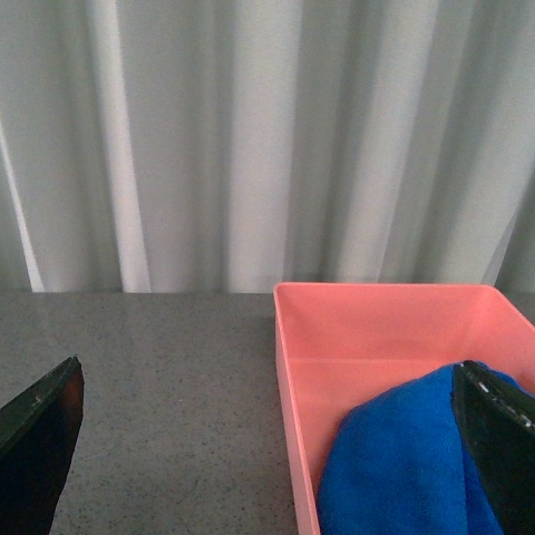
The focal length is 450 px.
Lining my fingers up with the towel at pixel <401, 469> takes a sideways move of 0.123 m right.
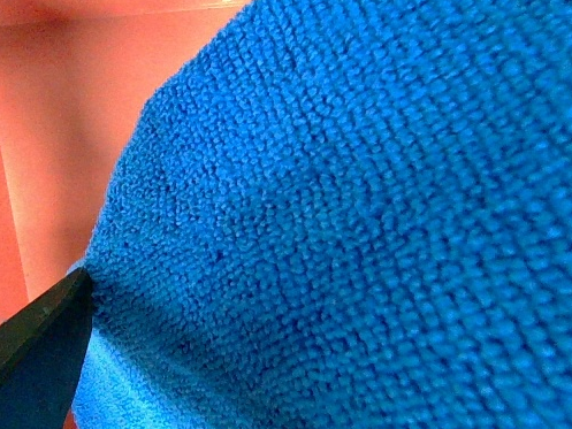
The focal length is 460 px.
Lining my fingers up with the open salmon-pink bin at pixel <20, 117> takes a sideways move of 0.151 m left.
